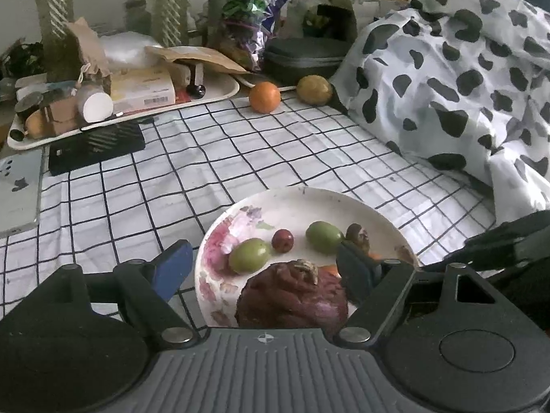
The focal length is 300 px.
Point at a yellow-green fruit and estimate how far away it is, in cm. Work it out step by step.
Position in the image: (314, 90)
Opposite edges: (295, 90), (333, 90)
Apparent size = 333 - 295 = 38 px
Real size ≈ 6.7 cm
Depth = focal length · real size / apparent size = 300 · 6.7 / 38 = 52.9 cm
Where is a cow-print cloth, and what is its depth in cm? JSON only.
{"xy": [470, 69], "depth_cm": 49.7}
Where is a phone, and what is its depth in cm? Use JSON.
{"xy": [17, 190], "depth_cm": 29.5}
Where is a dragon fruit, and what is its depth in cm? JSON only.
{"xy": [292, 296], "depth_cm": 17.5}
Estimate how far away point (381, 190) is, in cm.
37.2
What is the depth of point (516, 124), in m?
0.429
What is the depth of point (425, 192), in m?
0.376
